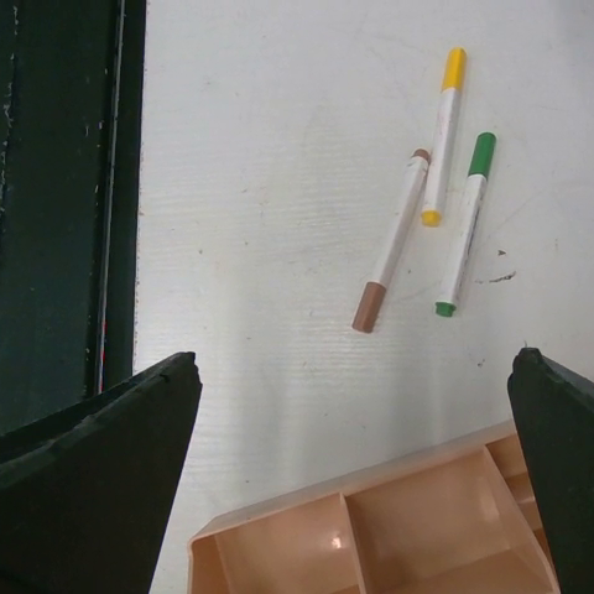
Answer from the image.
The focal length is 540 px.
Operator: How far away from the fingertips is the marker located at (486, 139) (m)?
Robot: around 0.247 m
